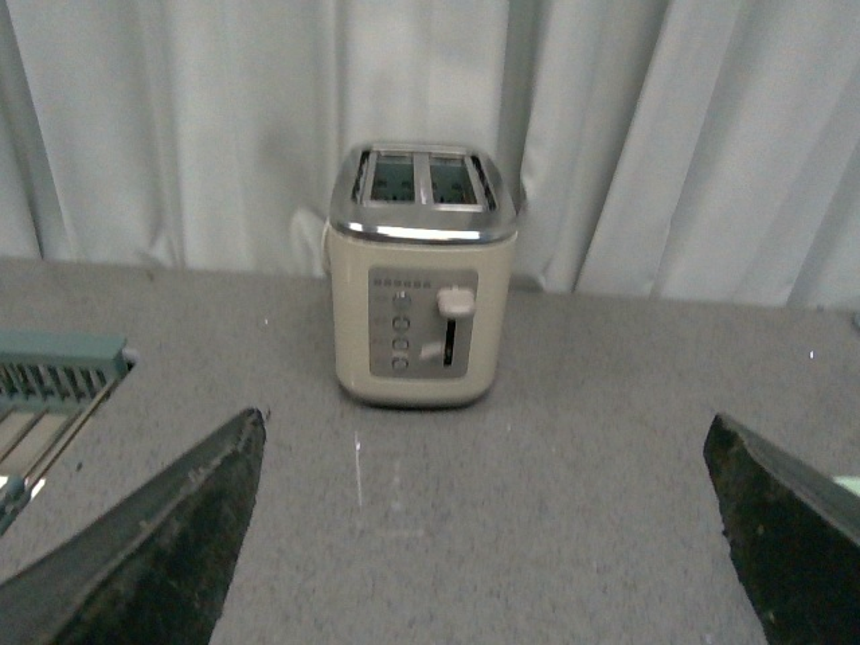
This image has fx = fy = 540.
How far is the cream toaster displaced sideways from the gripper fingers in inches? Just the number. Positive means right.
-0.7
How far should I advance the hand so its fingertips are level with the cream toaster in inches? Just the number.
11.7
